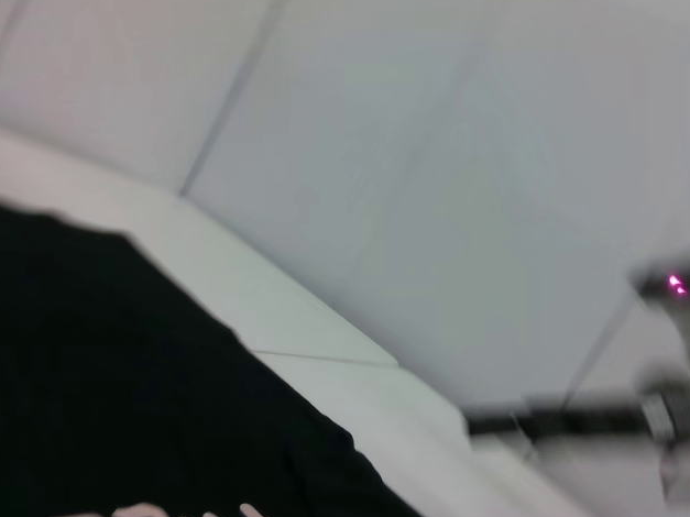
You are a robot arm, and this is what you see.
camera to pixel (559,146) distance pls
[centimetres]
That's 95cm.

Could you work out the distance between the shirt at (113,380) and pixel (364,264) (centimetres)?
Best guess: 63cm.

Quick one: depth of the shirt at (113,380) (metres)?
Roughly 0.46m.

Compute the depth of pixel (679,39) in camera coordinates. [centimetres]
Its depth is about 90cm.

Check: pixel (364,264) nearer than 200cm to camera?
Yes

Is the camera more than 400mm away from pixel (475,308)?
Yes

